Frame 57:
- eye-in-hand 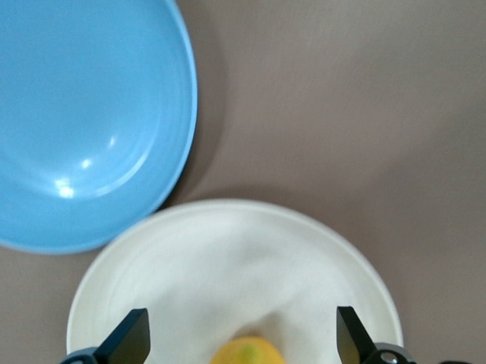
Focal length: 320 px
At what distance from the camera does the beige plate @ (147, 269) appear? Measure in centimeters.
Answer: 22.3 centimetres.
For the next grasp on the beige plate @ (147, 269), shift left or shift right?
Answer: Left.
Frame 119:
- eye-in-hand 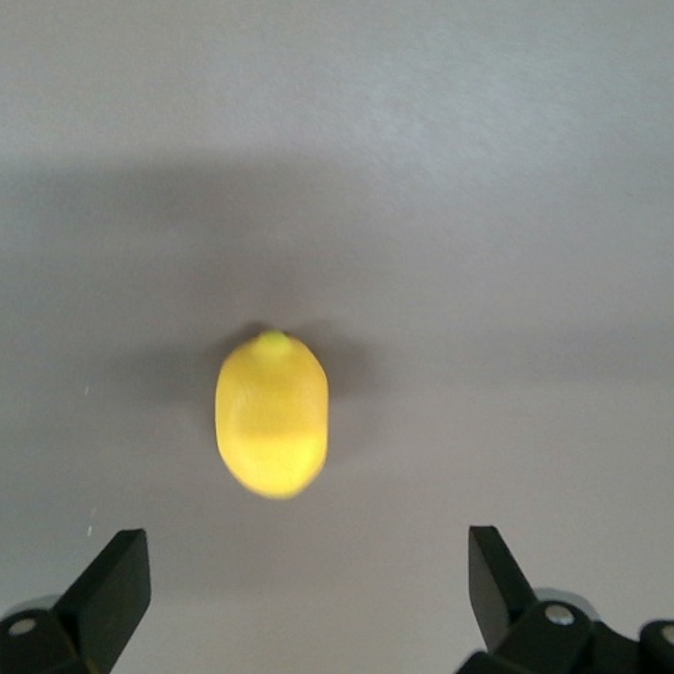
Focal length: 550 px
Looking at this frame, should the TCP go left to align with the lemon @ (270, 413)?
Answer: Yes.
